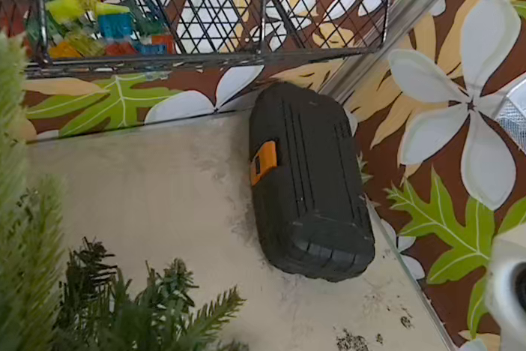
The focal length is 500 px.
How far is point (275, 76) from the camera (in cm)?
71.0
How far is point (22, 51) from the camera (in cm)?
11.7
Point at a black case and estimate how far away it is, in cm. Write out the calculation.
Position in the image: (308, 197)
Opposite edges: (290, 84), (322, 278)
Span in the image = √((322 − 290)² + (278 − 84)²) = 197 px
Physical span ≈ 25.0 cm
Distance = focal length × physical span / span in the image = 500 × 25.0 / 197 = 63.5 cm
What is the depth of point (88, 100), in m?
0.542
